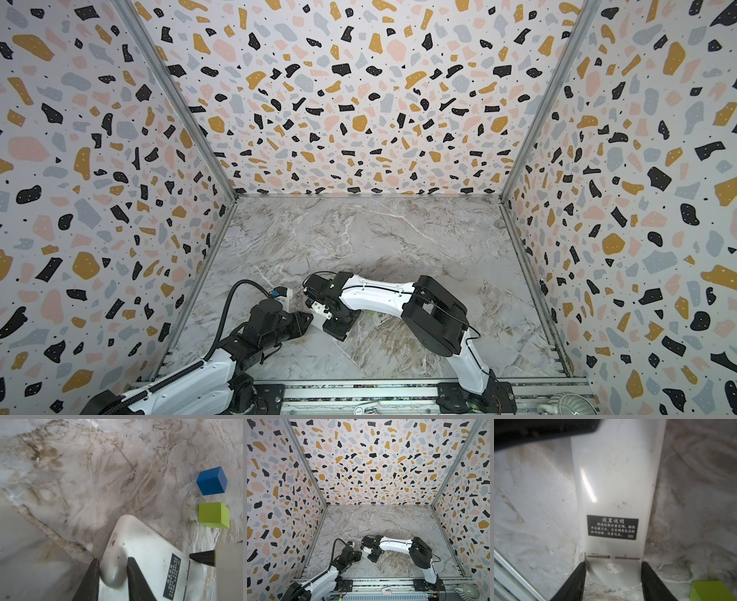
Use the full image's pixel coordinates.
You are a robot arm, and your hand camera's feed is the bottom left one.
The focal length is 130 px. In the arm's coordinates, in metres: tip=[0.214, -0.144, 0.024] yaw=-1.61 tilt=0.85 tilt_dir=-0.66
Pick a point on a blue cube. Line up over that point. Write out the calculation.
Blue cube: pixel (212, 480)
Spot straight below the gripper: (111, 567)
Offset right in the image: about 0.181 m
Offset up in the image: about 0.089 m
Image right, in the arm's axes = (cos(yaw), sin(yaw)) = (cos(-1.61), sin(-1.61)) = (-0.039, -0.999)
Image up, in the arm's axes = (-sin(yaw), cos(yaw)) = (0.999, -0.039)
Move = offset right * image right + offset up * image up = 0.181 * (-0.039, -0.999) + 0.089 * (0.999, -0.039) = (0.082, -0.184) m
Goal = tip + move = (0.214, -0.144) + (0.082, -0.184) = (0.296, -0.328) m
Length of the move = sqrt(0.082^2 + (-0.184)^2) = 0.201 m
Lined up before the move (within 0.02 m)? 0.201 >= 0.02, so no
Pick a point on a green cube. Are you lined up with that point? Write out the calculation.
Green cube: pixel (213, 514)
Spot straight below the gripper: (111, 567)
Offset right in the image: about 0.175 m
Offset up in the image: about 0.039 m
Image right, in the arm's axes = (cos(yaw), sin(yaw)) = (cos(-1.61), sin(-1.61)) = (-0.039, -0.999)
Image up, in the arm's axes = (-sin(yaw), cos(yaw)) = (0.999, -0.039)
Move = offset right * image right + offset up * image up = 0.175 * (-0.039, -0.999) + 0.039 * (0.999, -0.039) = (0.032, -0.176) m
Goal = tip + move = (0.214, -0.144) + (0.032, -0.176) = (0.246, -0.320) m
Length of the move = sqrt(0.032^2 + (-0.176)^2) = 0.179 m
Lined up (within 0.02 m)? 0.179 >= 0.02, so no
